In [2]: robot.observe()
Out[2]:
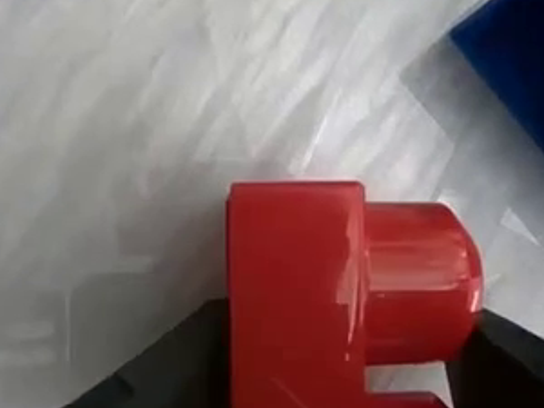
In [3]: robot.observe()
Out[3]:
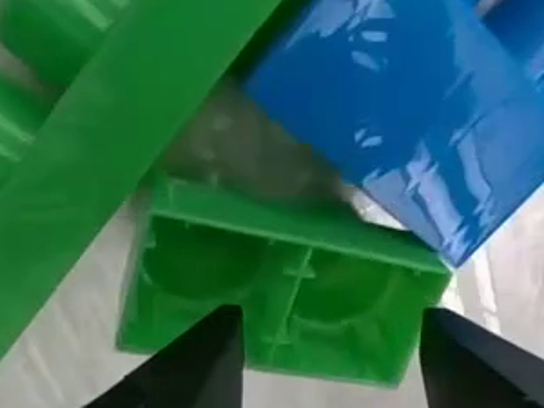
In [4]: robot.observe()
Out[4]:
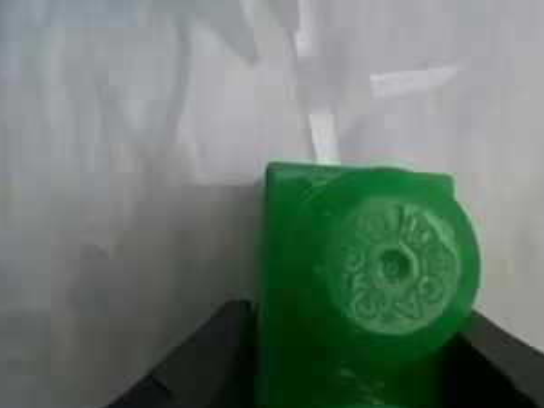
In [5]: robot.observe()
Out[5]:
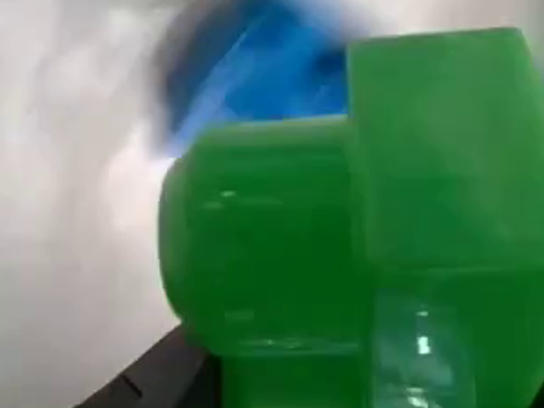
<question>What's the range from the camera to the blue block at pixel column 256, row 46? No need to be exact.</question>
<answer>19cm</answer>
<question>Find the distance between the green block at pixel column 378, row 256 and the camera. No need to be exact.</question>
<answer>5cm</answer>
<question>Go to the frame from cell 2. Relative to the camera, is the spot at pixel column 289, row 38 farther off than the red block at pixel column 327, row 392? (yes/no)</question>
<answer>yes</answer>
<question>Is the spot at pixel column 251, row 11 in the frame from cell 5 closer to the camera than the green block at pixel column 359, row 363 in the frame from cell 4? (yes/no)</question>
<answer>no</answer>
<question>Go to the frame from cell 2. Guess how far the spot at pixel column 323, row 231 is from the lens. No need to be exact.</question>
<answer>8cm</answer>
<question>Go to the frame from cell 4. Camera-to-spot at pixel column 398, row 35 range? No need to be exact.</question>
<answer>12cm</answer>
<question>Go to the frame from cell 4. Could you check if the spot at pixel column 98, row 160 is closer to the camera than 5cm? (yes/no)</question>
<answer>no</answer>
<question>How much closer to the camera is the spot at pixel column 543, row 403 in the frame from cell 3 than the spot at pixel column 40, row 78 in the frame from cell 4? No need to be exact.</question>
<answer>4cm</answer>
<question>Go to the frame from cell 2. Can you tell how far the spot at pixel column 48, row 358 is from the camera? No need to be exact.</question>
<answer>11cm</answer>
